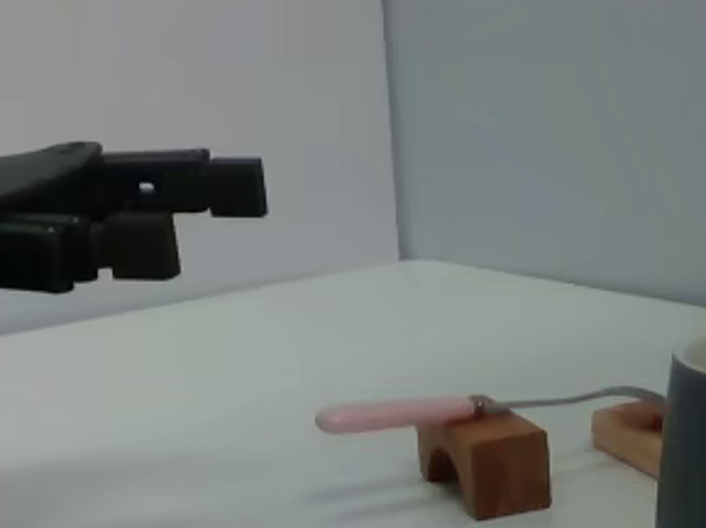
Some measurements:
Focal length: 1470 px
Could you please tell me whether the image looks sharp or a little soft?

The image looks a little soft, with slightly blurred edges and little fine detail.

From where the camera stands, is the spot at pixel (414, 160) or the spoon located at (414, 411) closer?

spoon located at (414, 411)

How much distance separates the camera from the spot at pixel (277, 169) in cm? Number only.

101.4

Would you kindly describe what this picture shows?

A black gripper reaches in from the left over a white surface, where a utensil with a pink handle rests on a small arched wooden block, with another wooden piece and part of a dark grey cup-like object at the right.

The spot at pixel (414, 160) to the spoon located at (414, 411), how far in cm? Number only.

52.5

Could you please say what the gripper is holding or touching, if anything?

The gripper is not holding or touching anything.

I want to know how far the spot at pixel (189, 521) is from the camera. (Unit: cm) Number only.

54.7

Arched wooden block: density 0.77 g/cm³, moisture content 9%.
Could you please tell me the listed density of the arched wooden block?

The listed density of the arched wooden block is 0.77 g/cm³.

